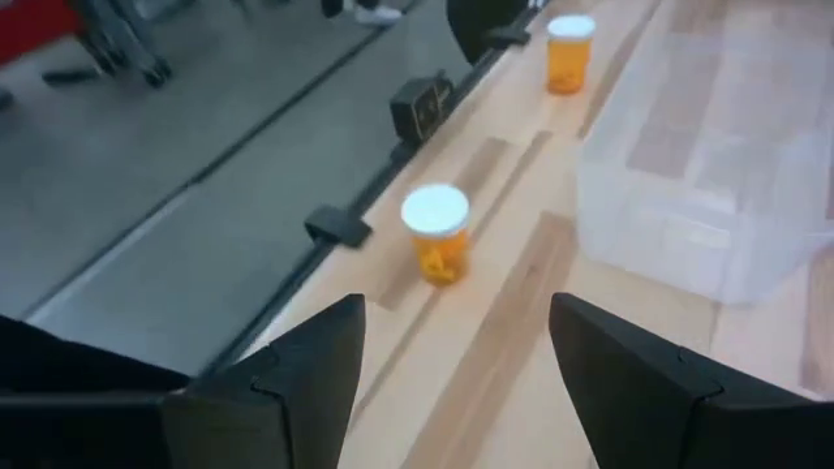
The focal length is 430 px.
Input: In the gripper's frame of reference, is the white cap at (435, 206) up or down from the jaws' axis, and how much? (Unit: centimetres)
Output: 2.3 cm down
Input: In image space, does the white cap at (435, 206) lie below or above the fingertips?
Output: above
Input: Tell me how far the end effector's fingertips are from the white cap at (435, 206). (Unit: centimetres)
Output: roughly 17.5 cm
